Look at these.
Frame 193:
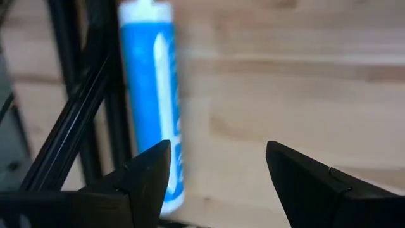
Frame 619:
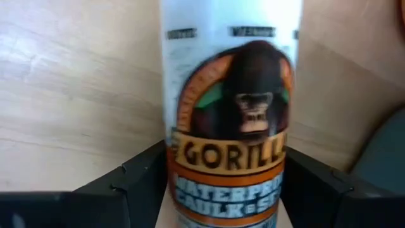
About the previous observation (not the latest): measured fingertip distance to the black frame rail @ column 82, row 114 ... 0.154m
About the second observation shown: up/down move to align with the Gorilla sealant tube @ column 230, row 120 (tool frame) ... up 0.032m
